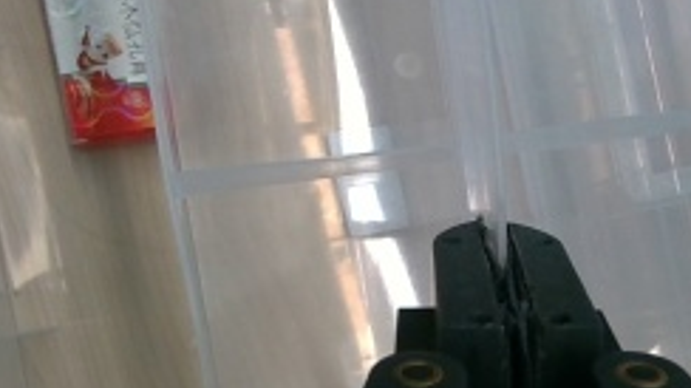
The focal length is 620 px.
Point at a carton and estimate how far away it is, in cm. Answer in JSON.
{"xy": [103, 24], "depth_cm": 24.5}
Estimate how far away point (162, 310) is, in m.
0.270
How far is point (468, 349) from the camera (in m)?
0.086
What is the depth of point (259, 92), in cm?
28.9
